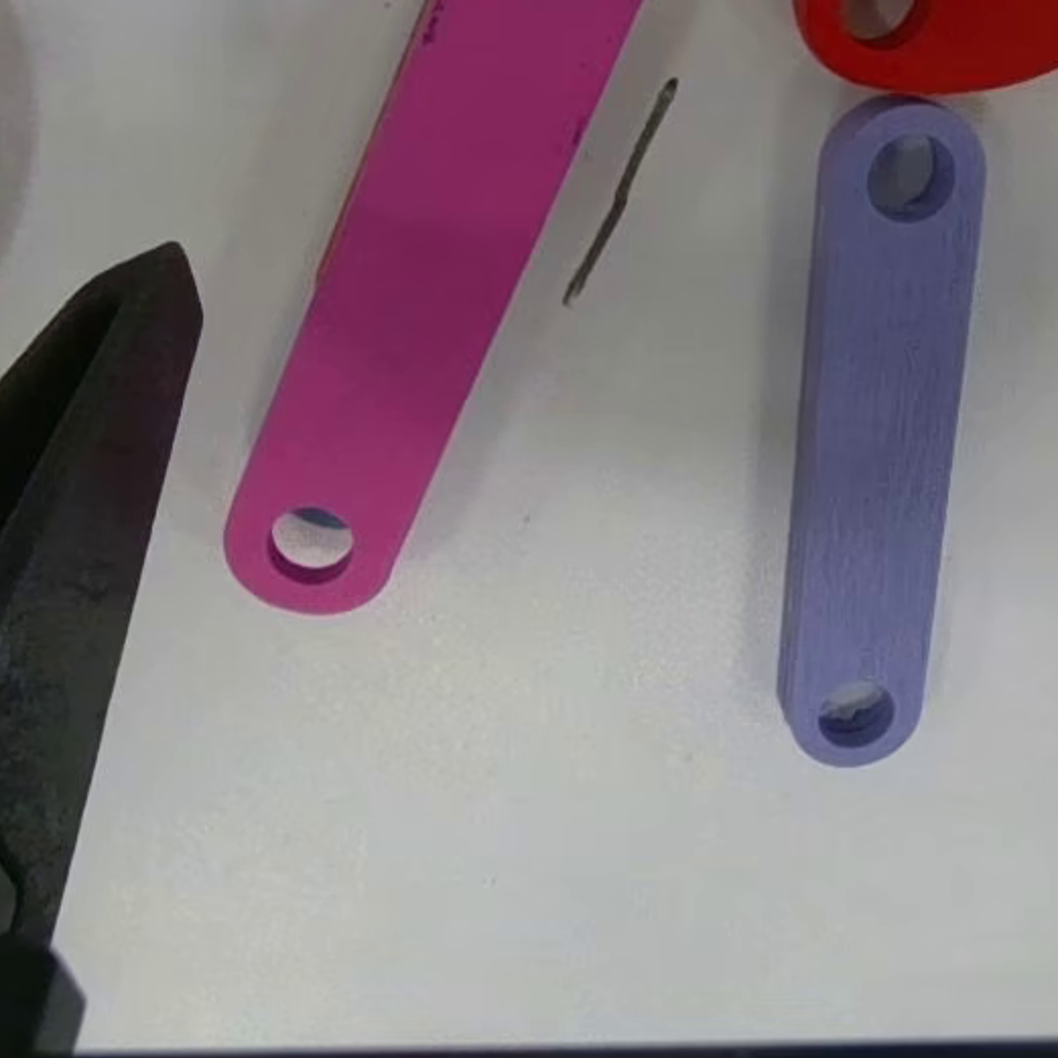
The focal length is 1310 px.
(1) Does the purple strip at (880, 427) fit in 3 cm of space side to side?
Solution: yes
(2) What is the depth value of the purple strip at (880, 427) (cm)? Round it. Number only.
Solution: 16
